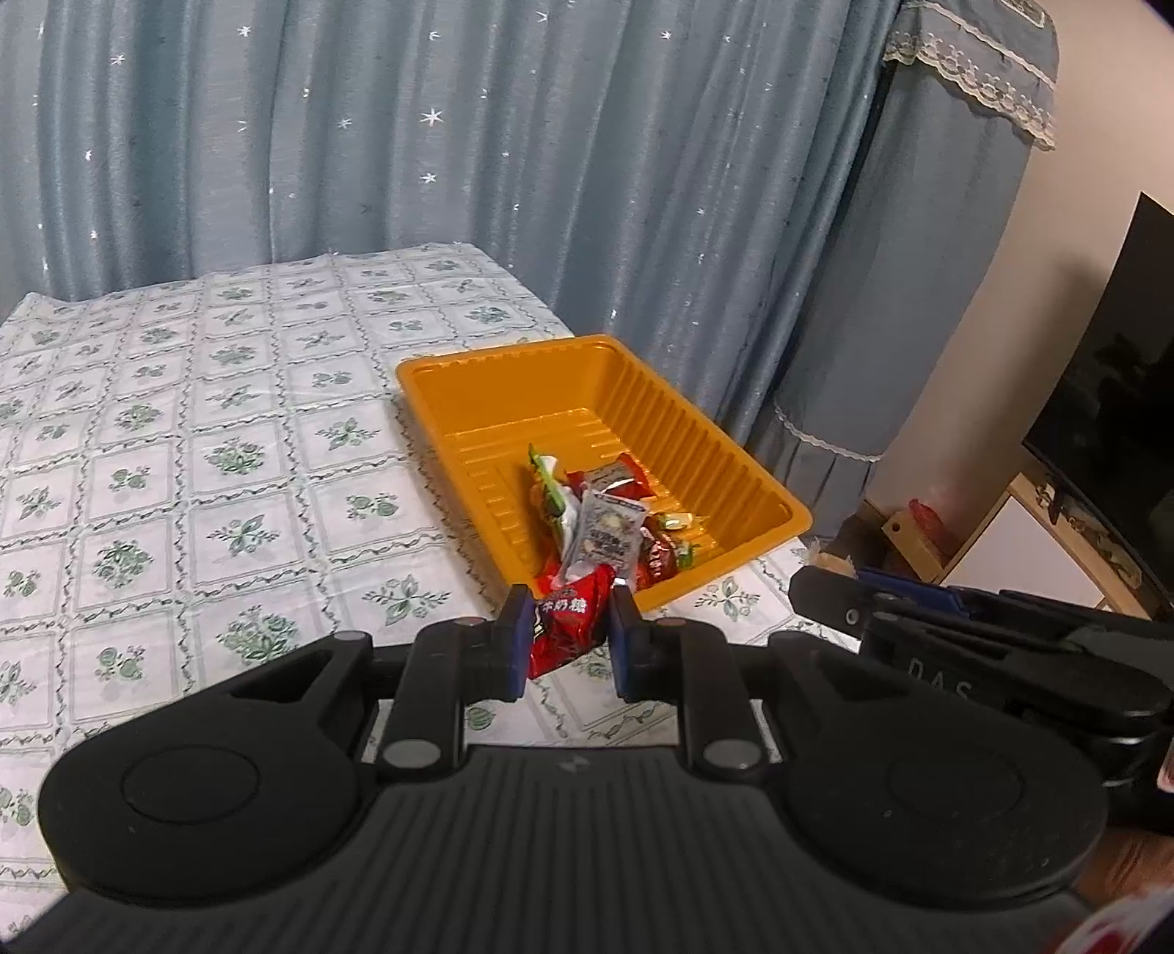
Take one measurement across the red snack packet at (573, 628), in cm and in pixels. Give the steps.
Actual size ~ 1.9 cm
Edges: (553, 592), (587, 651)
Size in the image = sqrt((587 - 553)**2 + (651 - 592)**2) = 68 px
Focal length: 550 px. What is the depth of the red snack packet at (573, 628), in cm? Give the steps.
Distance = focal length * actual size / size in the image = 550 * 1.9 / 68 = 15.4 cm
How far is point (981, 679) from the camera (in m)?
0.092
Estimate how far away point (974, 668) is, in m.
0.096
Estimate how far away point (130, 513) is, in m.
0.321
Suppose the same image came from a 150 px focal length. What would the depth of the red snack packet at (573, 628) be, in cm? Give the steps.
Distance = focal length * actual size / size in the image = 150 * 1.9 / 68 = 4.2 cm
